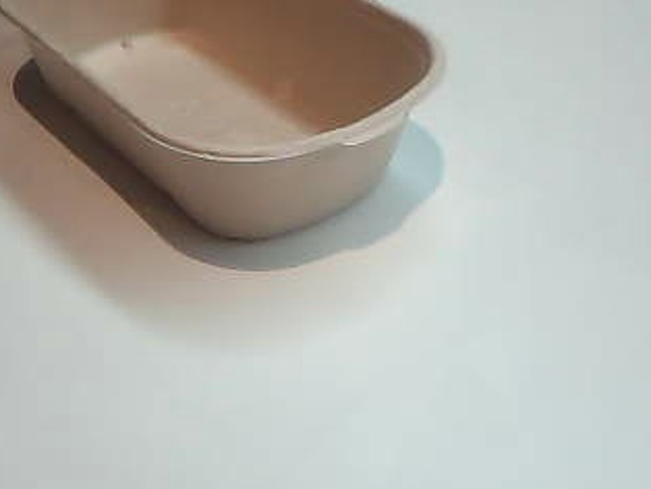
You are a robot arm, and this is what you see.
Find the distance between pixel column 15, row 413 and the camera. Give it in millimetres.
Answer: 260mm
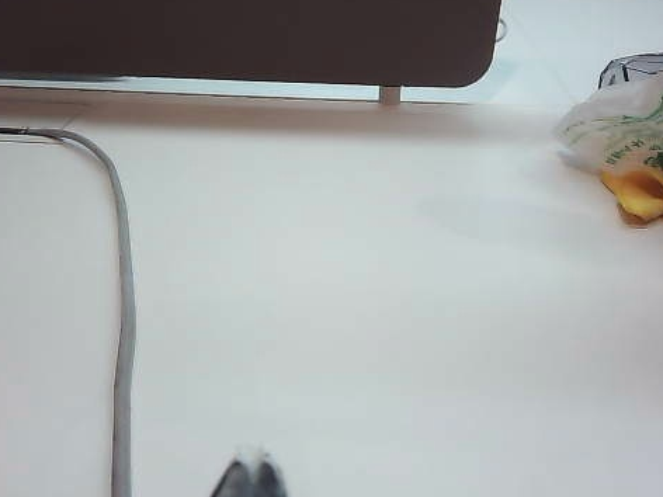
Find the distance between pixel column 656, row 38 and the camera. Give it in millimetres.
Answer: 977mm
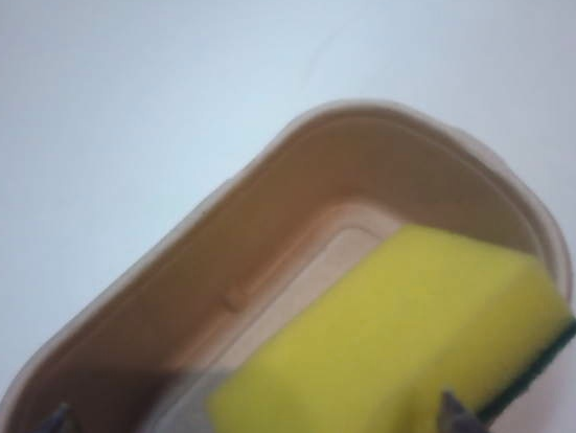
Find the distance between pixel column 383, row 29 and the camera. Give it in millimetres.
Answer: 251mm
